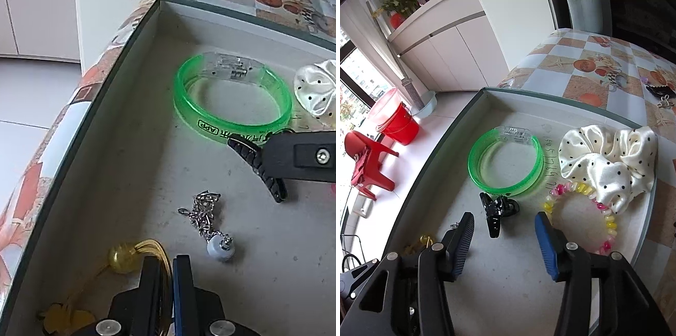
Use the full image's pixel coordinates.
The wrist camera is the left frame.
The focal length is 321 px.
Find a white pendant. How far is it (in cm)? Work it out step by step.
Location: (209, 222)
Edges: (194, 197), (234, 252)
Size in pixels = √((234 - 194)² + (252 - 197)²) = 68 px
Physical size ≈ 3.2 cm
Distance from the camera = focal length × physical size / size in pixels = 321 × 3.2 / 68 = 15.1 cm
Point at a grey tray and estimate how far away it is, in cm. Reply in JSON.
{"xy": [144, 149], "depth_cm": 17.3}
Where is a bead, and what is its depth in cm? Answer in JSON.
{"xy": [125, 258], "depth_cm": 13.3}
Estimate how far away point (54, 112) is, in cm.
95.2
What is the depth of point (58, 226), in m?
0.12
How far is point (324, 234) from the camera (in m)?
0.15
